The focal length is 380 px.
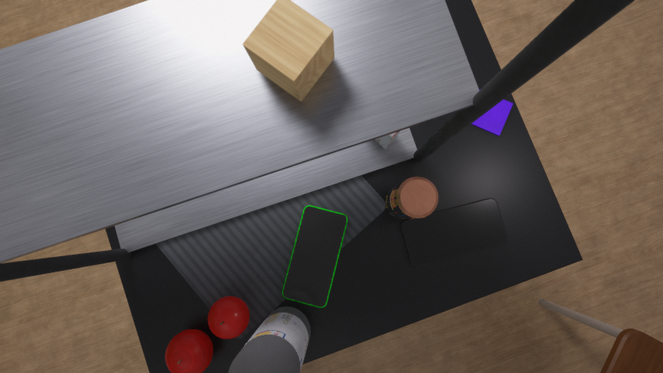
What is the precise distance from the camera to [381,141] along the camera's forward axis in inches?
23.29

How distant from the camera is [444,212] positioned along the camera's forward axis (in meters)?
0.602

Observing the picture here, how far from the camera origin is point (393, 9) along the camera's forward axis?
0.344 m

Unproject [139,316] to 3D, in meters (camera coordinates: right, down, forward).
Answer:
(-0.307, 0.207, 0.609)

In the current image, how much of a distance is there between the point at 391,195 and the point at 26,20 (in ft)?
6.317

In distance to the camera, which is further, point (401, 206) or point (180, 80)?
point (401, 206)

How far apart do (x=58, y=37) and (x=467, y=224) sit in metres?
0.563

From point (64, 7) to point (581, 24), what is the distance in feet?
6.734

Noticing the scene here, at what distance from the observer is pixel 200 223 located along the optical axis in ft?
2.002

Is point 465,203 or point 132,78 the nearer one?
point 132,78

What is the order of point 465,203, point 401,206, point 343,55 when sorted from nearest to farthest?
point 343,55, point 401,206, point 465,203

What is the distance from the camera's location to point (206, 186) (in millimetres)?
334

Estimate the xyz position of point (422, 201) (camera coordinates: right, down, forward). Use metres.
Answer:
(0.114, 0.019, 0.479)

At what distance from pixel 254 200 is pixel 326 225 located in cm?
12.3

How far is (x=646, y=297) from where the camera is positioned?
146.7 centimetres

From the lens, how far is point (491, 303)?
148.1cm

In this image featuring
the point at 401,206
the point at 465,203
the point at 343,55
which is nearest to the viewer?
the point at 343,55

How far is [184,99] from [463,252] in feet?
1.511

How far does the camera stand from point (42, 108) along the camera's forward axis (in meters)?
0.345

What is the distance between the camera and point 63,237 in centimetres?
33.3

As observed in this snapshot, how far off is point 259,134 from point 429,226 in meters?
0.360

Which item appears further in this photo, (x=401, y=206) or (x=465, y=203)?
(x=465, y=203)

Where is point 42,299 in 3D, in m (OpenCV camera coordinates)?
(-1.160, 0.453, 1.529)
